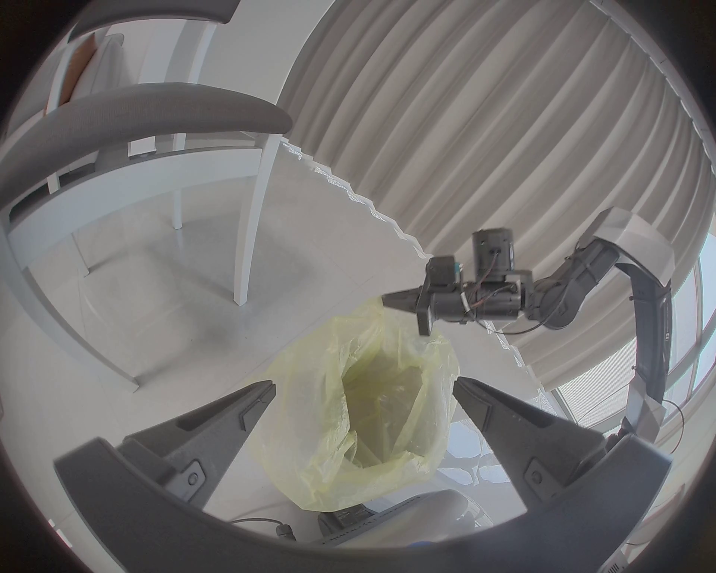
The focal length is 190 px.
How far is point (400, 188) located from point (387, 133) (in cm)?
39.3

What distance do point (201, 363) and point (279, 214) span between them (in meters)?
0.670

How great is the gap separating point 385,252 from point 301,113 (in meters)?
1.424

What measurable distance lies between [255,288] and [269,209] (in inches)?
17.29

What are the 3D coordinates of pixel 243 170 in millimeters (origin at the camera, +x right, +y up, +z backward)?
(-157, 159, -213)

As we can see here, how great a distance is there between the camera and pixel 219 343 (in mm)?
385

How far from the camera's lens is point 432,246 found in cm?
123.9

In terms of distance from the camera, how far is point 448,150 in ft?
3.197

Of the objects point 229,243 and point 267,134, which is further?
point 229,243

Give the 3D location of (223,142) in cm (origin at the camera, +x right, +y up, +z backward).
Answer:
(-97.3, 104.2, -99.5)

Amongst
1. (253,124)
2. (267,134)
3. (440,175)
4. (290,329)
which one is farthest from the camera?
(440,175)

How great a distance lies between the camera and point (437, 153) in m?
1.008

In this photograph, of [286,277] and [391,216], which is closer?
[286,277]

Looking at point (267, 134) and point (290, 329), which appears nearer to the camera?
point (267, 134)

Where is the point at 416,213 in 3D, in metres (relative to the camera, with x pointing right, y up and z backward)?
(0.379, 0.492, -1.202)

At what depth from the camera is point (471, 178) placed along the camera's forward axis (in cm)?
95.1

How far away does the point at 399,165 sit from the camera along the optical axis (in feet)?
3.745

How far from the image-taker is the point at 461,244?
1.120 meters

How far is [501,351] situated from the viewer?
1087mm

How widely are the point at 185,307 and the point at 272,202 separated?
630 mm

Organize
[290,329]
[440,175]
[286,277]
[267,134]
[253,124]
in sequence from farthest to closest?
[440,175] > [286,277] > [290,329] > [267,134] > [253,124]

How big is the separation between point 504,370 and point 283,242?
1.382 metres

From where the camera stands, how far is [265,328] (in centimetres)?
46.9
